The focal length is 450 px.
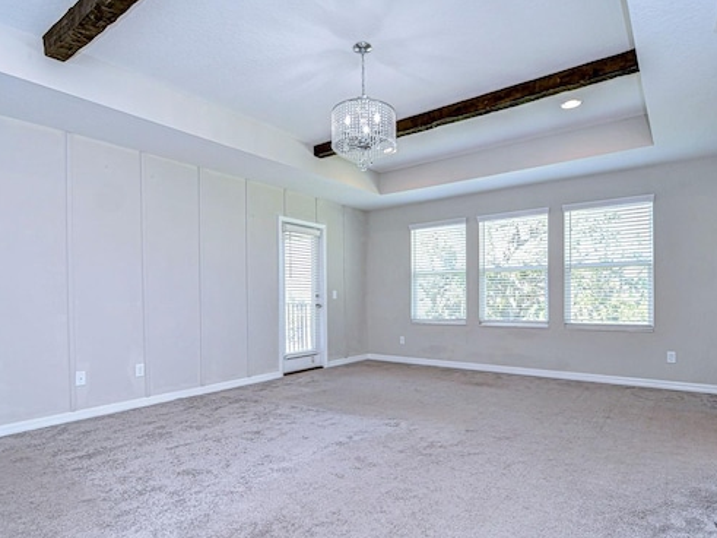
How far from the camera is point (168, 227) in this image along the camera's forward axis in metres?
4.77

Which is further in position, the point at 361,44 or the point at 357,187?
the point at 357,187

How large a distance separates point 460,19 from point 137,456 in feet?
11.7

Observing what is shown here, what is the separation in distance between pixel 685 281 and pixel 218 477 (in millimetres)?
5090

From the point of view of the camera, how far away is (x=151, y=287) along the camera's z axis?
4.61 meters

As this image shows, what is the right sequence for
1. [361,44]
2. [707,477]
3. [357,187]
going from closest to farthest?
[707,477]
[361,44]
[357,187]

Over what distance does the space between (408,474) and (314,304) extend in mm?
4091

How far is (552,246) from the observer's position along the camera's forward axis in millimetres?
5741

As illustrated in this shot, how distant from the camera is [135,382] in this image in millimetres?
4414

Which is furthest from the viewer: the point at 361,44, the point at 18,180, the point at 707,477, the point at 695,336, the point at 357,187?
the point at 357,187

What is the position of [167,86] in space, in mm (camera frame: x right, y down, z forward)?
(-1628, -1546, 3838)

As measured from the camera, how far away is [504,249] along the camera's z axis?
6154 mm

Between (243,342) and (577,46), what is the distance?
450cm

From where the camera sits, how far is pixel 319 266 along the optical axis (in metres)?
6.71

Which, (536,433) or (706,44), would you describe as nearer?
(706,44)

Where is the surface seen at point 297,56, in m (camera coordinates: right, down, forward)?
(-0.46, -1.58, 3.35)

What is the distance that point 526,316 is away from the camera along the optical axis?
19.5ft

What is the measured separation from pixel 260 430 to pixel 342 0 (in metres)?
3.10

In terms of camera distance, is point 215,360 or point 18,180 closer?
point 18,180

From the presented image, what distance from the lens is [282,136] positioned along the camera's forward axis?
4909 mm

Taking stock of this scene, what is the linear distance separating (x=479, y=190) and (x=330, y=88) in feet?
10.1

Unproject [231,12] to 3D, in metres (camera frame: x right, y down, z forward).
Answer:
(-0.80, -1.60, 2.82)

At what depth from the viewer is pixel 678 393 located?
15.5 ft
